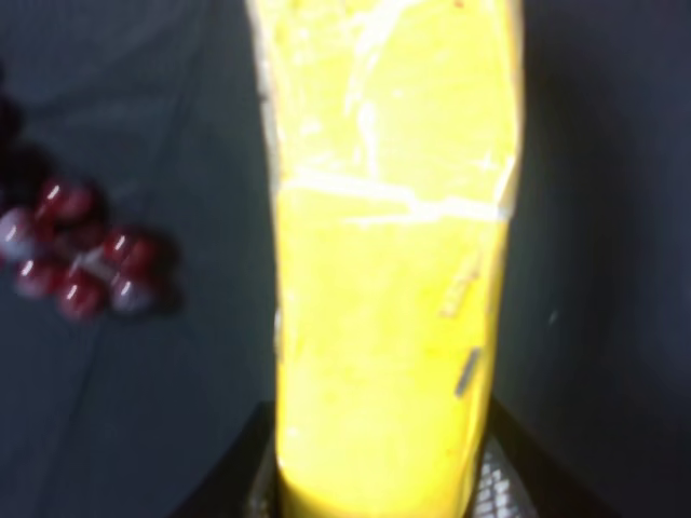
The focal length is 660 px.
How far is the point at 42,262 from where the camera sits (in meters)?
0.27

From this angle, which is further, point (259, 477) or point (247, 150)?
point (247, 150)

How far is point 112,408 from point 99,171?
0.10 m

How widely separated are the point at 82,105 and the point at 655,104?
225mm

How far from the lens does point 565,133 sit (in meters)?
0.26

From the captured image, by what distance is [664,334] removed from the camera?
272mm

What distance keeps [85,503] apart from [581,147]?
0.881 feet

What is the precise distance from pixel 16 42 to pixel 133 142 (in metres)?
0.06

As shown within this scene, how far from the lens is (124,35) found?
25.9cm

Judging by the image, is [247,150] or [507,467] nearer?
[507,467]

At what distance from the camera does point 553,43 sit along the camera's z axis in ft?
0.83

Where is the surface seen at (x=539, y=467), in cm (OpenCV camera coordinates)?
(2.7, 2.9, 9.2)

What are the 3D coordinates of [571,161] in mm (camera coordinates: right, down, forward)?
(88, -39, 260)

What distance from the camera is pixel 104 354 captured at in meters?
0.29

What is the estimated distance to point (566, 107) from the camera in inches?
10.10

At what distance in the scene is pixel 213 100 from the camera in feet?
0.86

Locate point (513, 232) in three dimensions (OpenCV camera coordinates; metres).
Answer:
(0.067, -0.011, 0.268)

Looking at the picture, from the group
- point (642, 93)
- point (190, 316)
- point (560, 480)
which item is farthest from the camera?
point (190, 316)

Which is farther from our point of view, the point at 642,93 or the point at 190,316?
the point at 190,316

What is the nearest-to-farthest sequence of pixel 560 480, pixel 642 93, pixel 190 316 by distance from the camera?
pixel 560 480 → pixel 642 93 → pixel 190 316

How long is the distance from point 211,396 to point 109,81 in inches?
5.44

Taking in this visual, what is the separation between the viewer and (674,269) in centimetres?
26.7

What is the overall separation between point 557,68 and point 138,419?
229 millimetres
